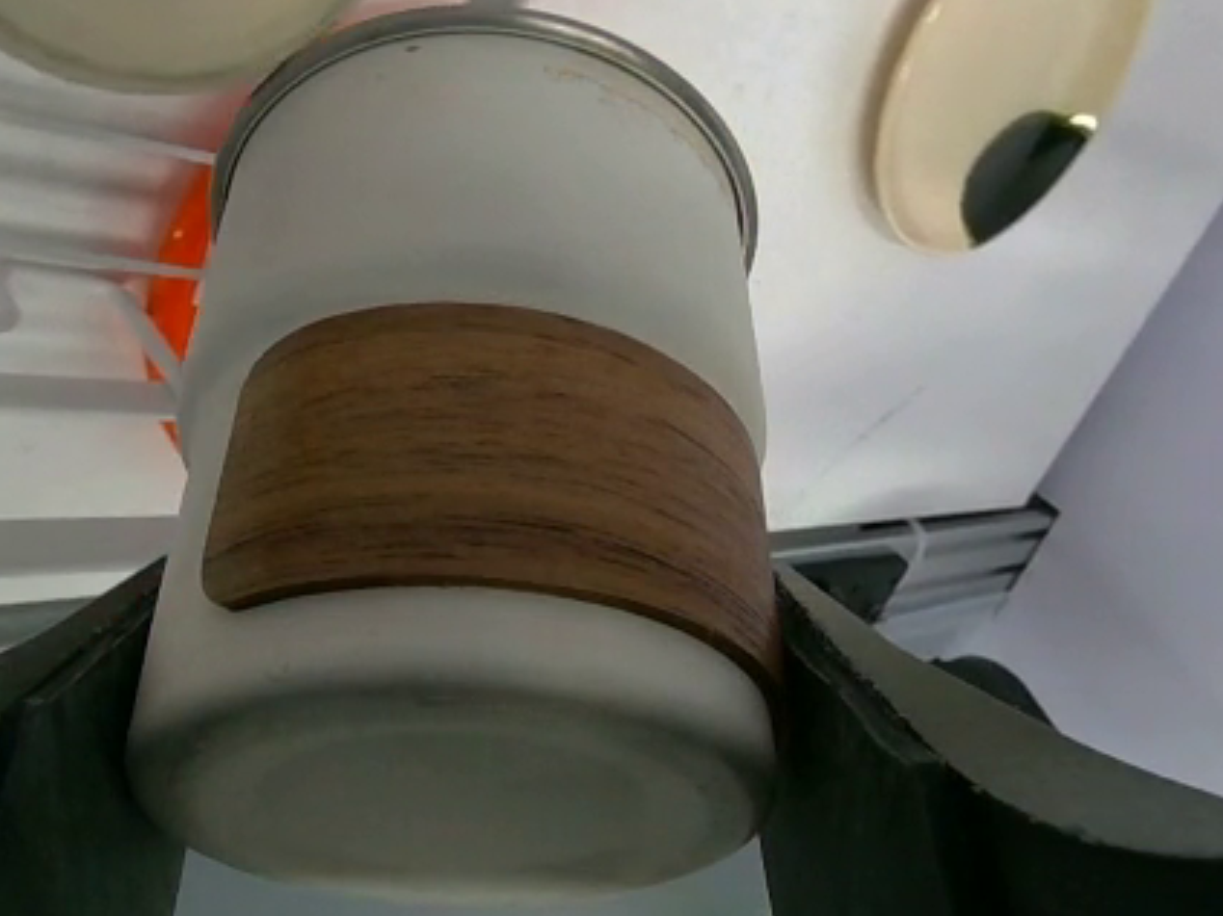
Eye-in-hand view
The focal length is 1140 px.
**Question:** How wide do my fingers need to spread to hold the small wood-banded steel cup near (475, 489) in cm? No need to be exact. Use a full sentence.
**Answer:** From the image, the width of the small wood-banded steel cup near (475, 489) is estimated at 6 cm.

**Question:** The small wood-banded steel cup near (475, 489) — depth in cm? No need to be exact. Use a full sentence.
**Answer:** The estimated depth of the small wood-banded steel cup near (475, 489) from the camera is 10 cm.

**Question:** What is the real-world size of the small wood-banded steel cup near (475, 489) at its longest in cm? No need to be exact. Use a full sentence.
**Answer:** The maximum extent of the small wood-banded steel cup near (475, 489) is roughly 10 cm.

